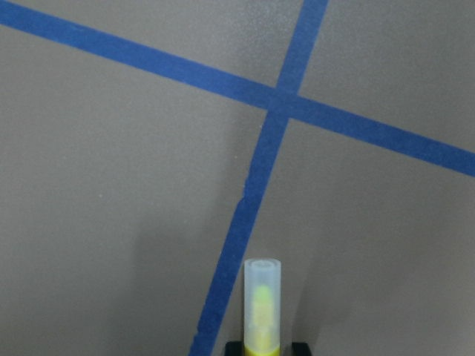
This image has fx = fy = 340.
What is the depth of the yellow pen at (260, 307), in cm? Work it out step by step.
Actual size ~ 1.6 cm
Edges: (243, 307), (280, 307)
Apparent size = 280 - 243 = 37 px
Distance = focal length * actual size / apparent size = 340 * 1.6 / 37 = 14.7 cm
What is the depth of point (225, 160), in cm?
15.2
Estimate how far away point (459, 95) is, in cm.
15.0
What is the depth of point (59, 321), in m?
0.157
